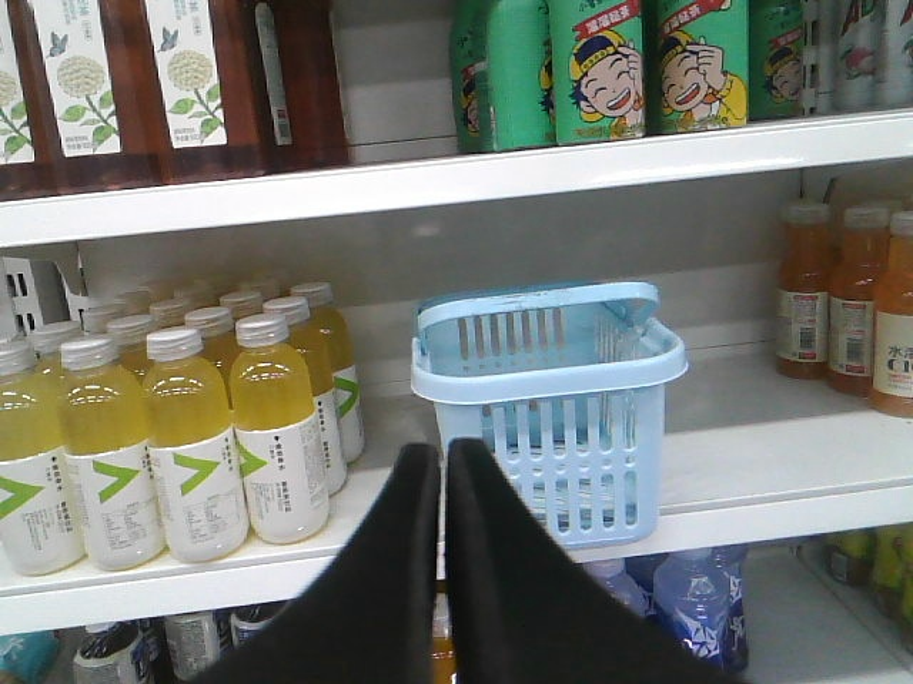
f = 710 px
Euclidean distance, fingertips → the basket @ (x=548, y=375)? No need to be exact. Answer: The gap from the gripper tips to the basket @ (x=548, y=375) is around 36 cm.
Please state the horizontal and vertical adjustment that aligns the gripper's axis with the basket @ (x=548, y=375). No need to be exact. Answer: To line the gripper up with the basket @ (x=548, y=375) in its own frame, it should move 8 cm to the right and 14 cm down.
